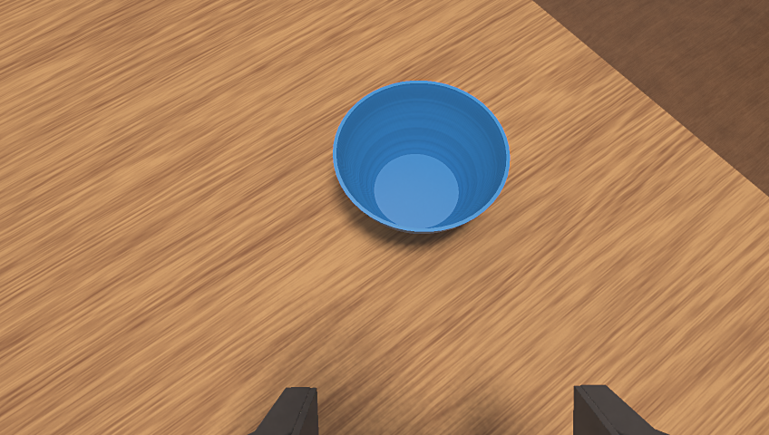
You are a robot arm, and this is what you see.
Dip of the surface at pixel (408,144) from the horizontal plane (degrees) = 63
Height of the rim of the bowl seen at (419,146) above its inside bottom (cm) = 4.2
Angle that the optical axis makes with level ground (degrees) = 65
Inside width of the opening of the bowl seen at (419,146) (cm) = 8.6
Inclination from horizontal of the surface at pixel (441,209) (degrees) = 0
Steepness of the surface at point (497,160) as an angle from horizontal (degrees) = 70
